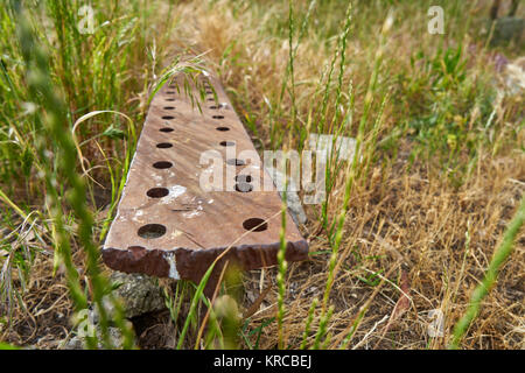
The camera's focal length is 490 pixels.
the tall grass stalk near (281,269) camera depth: 335 millimetres
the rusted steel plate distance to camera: 487 millimetres
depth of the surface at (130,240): 433 millimetres
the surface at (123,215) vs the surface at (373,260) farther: the surface at (373,260)
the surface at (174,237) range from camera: 444 millimetres
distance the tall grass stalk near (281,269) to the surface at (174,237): 144 millimetres
